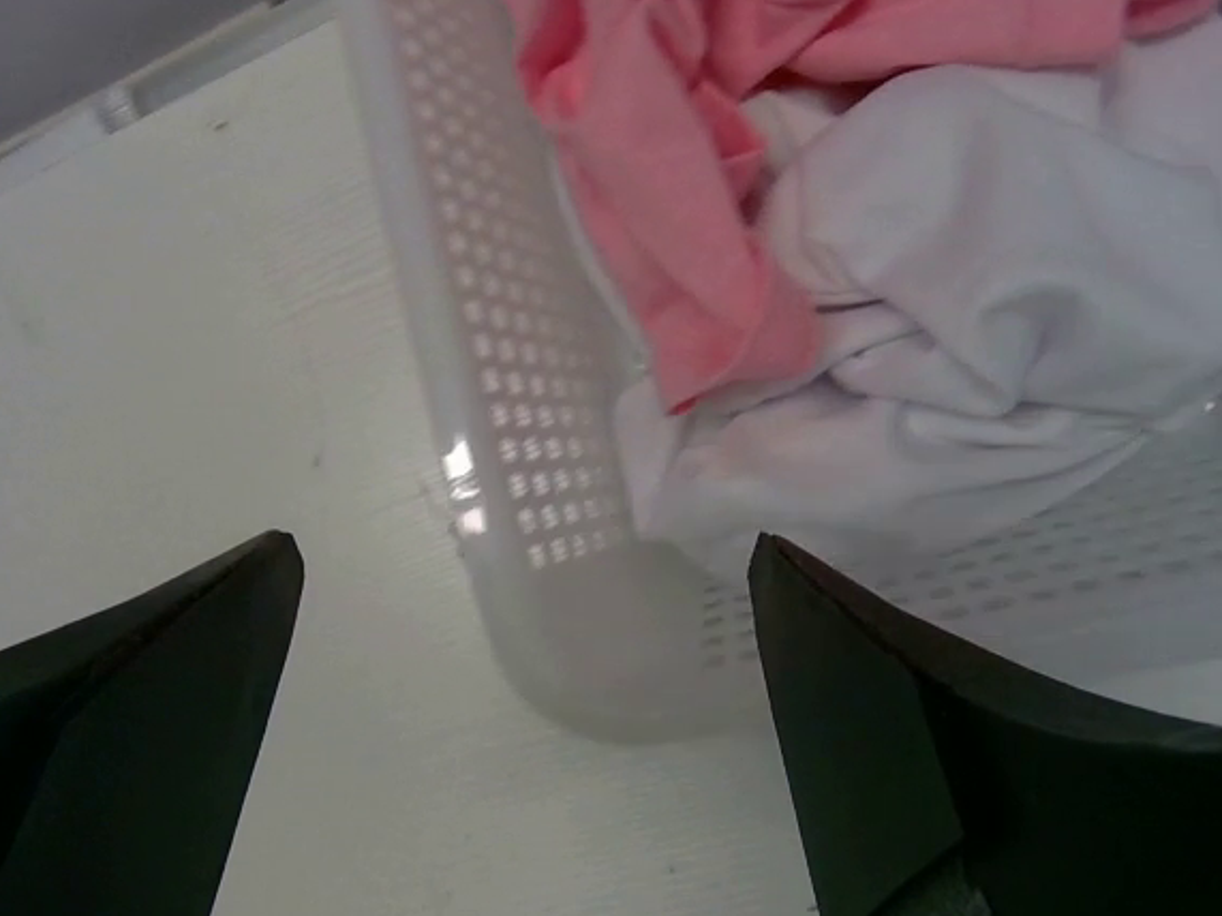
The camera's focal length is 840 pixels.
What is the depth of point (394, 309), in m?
0.344
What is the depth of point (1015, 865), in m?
0.066
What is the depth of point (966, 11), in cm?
22.7
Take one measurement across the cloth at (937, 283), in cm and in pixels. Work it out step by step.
True size ≈ 13.1 cm
Edge pixels: (901, 78), (981, 535)
Size in the image = sqrt((981 - 901)^2 + (535 - 78)^2) = 464 px
